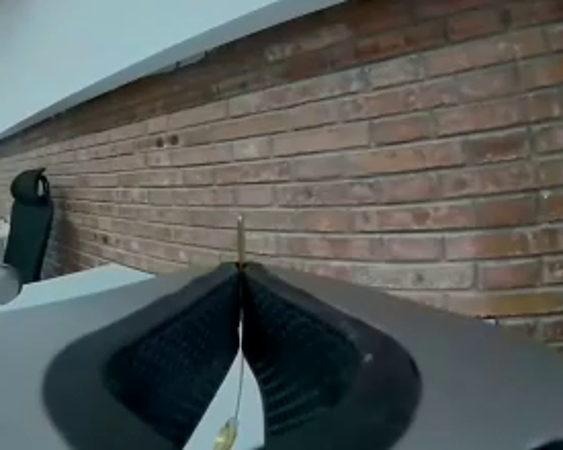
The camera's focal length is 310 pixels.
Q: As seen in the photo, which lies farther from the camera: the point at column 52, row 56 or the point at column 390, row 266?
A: the point at column 52, row 56
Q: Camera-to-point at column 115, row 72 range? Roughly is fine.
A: 0.77 meters
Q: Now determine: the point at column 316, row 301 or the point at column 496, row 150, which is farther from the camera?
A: the point at column 496, row 150
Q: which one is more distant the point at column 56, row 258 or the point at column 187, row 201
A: the point at column 56, row 258
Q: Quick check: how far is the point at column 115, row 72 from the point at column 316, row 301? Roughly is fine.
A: 0.96 meters
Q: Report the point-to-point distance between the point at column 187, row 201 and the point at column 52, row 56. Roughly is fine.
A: 0.96 meters
